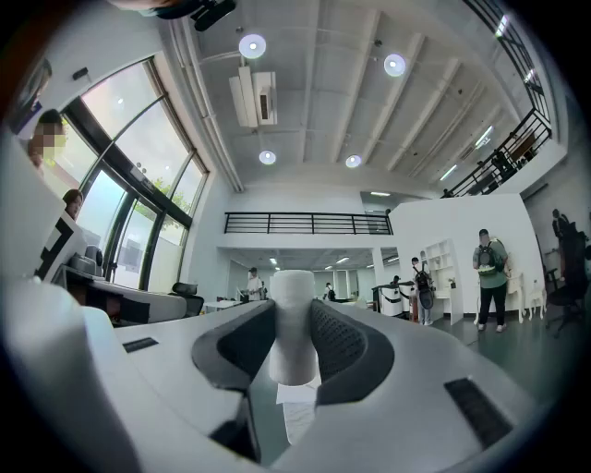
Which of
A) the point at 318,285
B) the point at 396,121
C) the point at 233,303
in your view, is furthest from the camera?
the point at 318,285

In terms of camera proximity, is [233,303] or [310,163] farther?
[310,163]

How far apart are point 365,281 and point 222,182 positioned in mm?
8596

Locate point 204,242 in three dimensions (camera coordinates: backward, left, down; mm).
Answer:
(-3677, 2710, 220)

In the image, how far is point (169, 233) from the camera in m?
2.855

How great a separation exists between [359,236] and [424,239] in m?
2.092

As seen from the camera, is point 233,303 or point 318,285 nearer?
point 233,303

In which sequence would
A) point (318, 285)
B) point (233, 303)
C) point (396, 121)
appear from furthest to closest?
point (318, 285)
point (396, 121)
point (233, 303)

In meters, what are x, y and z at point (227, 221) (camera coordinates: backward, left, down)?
(-4.888, 2.577, -0.513)

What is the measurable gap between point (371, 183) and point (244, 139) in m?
5.612

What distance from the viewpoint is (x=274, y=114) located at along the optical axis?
3.086m

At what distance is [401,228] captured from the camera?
4321 millimetres

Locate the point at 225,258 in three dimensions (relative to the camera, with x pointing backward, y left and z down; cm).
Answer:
(-493.1, 269.0, 87.9)

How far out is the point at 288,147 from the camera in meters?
5.042

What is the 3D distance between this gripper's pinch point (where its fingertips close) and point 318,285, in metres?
8.500

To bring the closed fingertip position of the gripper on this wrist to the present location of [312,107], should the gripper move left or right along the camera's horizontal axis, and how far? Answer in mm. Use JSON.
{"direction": "right", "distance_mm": 523}

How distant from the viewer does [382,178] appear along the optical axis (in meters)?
5.743

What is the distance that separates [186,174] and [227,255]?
10.449 ft

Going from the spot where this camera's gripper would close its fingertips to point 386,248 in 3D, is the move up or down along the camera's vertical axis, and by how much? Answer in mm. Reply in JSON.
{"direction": "down", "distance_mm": 428}

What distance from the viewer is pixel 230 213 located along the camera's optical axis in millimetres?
4971

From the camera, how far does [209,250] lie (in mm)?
3898

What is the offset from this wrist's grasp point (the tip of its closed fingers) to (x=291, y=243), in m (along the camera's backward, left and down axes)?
(-4.429, 0.173, 0.221)

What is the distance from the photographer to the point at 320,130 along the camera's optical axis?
172.89 inches

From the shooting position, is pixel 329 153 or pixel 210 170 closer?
pixel 210 170

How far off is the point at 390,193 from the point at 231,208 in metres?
6.973

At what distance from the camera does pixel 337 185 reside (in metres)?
5.550

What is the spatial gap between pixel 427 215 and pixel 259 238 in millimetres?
5296
